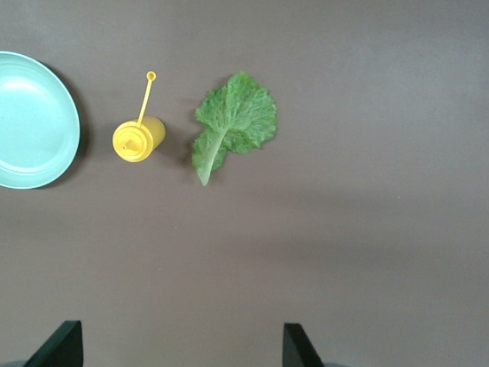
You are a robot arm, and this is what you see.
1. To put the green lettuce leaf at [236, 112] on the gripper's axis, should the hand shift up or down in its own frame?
up
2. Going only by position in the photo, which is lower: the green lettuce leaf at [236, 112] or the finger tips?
The finger tips
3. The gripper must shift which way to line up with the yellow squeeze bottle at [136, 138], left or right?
left
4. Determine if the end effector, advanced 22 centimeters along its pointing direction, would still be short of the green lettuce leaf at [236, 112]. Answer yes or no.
Yes
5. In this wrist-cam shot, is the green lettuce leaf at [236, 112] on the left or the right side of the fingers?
right
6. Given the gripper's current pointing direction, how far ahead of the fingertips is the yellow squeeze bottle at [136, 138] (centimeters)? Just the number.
24.2
